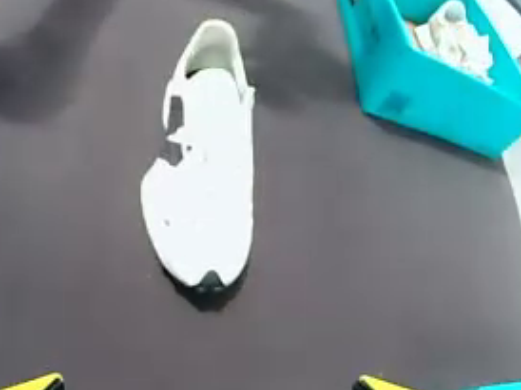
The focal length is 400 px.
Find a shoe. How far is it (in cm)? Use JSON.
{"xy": [215, 162], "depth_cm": 35.8}
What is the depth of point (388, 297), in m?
0.437
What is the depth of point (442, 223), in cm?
50.2
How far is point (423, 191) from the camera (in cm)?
51.8
